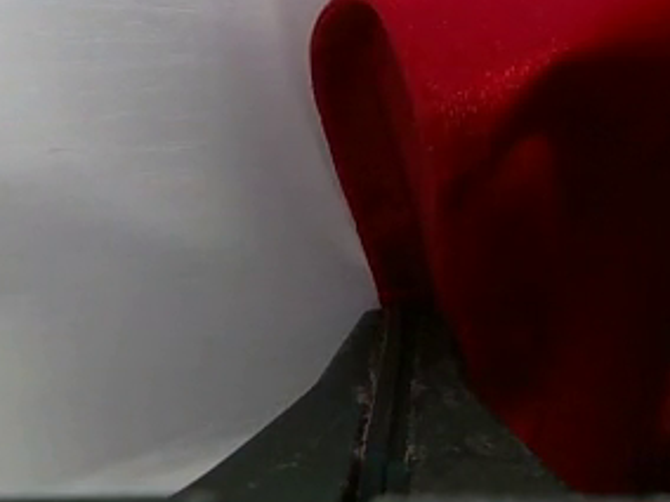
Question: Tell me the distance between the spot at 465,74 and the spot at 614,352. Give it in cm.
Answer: 6.1 centimeters

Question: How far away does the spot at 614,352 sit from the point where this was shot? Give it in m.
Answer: 0.153 meters

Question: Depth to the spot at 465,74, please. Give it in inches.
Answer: 4.7 inches

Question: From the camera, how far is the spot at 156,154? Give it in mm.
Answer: 121 millimeters

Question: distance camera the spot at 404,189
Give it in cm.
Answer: 13.2 centimeters

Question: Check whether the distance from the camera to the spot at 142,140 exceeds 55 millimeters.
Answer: yes

